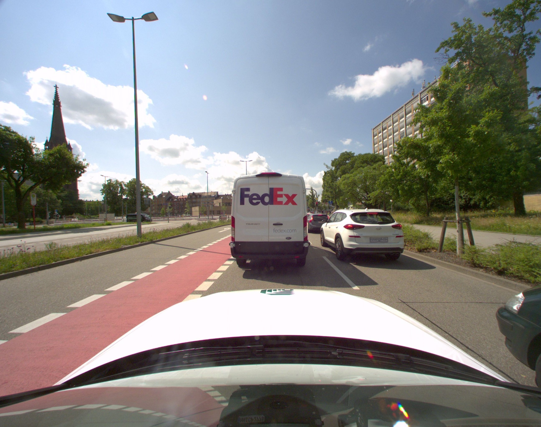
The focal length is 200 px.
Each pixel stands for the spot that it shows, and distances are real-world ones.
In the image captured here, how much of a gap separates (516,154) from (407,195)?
6.14 metres

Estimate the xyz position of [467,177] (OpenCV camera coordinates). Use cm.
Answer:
(1400, -249, 1471)

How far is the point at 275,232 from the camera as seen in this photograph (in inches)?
197

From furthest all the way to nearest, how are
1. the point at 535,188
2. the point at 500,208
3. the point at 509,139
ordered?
1. the point at 500,208
2. the point at 535,188
3. the point at 509,139

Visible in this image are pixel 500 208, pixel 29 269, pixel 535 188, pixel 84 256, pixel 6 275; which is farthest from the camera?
pixel 500 208

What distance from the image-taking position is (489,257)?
15.5ft

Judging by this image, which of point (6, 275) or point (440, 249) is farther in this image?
point (440, 249)

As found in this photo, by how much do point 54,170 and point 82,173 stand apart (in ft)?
9.28

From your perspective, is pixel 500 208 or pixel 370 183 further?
pixel 370 183

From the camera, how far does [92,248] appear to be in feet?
25.3

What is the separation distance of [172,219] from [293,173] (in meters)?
62.2

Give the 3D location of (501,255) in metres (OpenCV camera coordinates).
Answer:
(5.14, 0.96, 4.59)

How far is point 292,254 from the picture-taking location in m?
4.86

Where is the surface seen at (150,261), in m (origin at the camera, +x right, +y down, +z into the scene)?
(-3.95, 1.56, 6.44)

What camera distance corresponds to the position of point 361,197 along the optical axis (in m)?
30.7

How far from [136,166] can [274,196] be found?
997 centimetres

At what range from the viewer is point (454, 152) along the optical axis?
6188mm

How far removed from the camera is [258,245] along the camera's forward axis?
4.98m

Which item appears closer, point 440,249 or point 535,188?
point 440,249

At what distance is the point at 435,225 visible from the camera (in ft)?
47.7

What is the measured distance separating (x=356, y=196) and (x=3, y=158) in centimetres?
4476

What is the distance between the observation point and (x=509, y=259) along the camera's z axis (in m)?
4.31

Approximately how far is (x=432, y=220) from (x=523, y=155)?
19.8 feet
